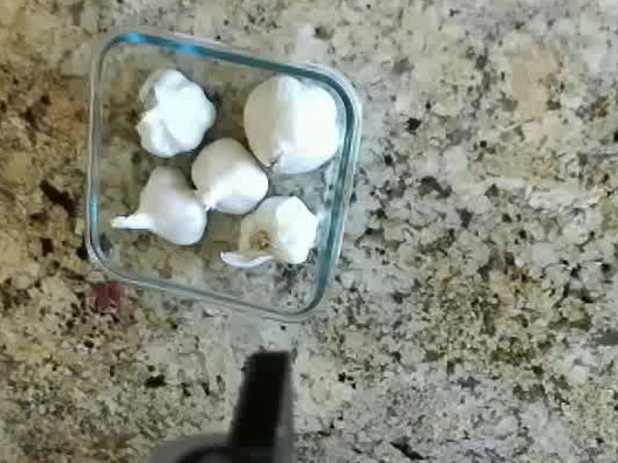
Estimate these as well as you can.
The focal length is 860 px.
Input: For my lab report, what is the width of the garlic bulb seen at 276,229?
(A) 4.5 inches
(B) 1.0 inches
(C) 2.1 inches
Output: (C)
